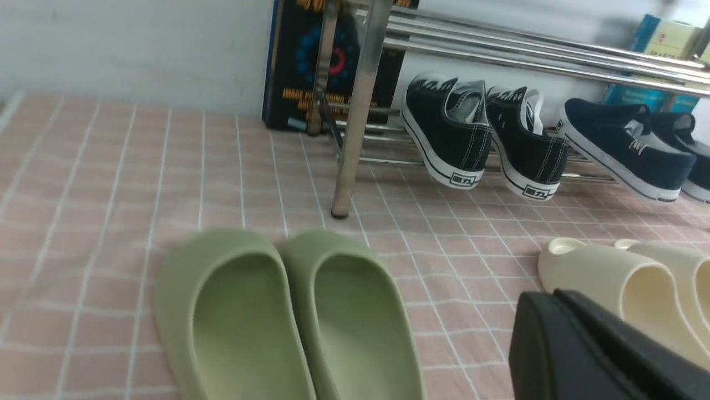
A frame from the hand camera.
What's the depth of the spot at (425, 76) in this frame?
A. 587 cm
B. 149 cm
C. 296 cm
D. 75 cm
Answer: D
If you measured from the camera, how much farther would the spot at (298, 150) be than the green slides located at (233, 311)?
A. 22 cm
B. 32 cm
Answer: B
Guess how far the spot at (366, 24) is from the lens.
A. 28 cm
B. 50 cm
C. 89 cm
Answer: B
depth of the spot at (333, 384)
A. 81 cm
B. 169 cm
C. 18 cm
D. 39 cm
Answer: D
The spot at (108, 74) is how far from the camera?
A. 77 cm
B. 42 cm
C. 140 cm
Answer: A
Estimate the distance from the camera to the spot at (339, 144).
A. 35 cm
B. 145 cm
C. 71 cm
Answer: C
